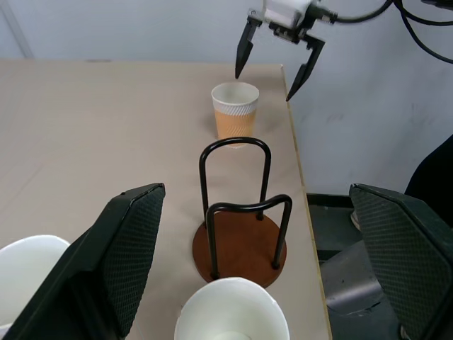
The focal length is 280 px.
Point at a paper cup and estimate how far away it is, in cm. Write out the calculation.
Position in the image: (241, 105)
Edges: (214, 111), (255, 107)
Apparent size = sqrt((255 - 214)^2 + (111 - 107)^2) = 41 px
Actual size: about 6.2 cm
Distance = focal length * actual size / apparent size = 280 * 6.2 / 41 = 42.3 cm
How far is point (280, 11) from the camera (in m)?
0.321
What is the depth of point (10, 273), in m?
0.221
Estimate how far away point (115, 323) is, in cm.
6.6
